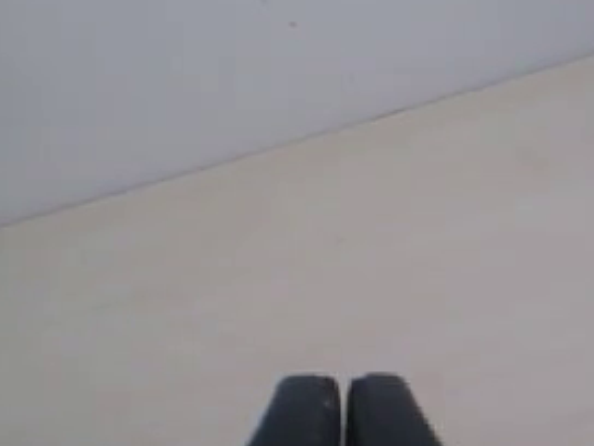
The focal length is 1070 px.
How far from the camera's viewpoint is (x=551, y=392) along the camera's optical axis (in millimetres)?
427

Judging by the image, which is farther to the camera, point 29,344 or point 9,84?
point 9,84

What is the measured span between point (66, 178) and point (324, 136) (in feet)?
0.52

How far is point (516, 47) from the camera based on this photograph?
0.66 metres

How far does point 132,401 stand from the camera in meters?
0.49

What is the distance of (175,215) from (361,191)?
11.1cm

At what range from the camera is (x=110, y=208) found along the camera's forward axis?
658 millimetres

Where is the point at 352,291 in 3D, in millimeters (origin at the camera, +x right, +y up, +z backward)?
(27, -33, -520)

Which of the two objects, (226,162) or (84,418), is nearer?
(84,418)

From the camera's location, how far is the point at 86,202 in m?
0.67

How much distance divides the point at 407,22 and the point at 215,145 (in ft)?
0.46

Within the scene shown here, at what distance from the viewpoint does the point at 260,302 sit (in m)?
0.53

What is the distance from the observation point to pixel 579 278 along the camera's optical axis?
48.4cm

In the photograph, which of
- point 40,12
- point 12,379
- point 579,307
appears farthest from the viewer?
point 40,12

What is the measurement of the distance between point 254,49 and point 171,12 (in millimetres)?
54

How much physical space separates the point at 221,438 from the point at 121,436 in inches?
1.86

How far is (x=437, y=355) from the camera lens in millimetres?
463

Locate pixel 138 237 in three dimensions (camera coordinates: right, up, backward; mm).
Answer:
(-90, -8, -618)

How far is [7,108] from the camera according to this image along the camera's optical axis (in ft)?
2.06

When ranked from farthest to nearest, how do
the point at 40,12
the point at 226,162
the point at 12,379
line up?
the point at 226,162 → the point at 40,12 → the point at 12,379

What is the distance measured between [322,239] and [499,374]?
0.15m

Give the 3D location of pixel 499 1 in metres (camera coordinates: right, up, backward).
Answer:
(0.123, 0.135, -0.644)

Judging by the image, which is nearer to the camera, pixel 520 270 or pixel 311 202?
pixel 520 270
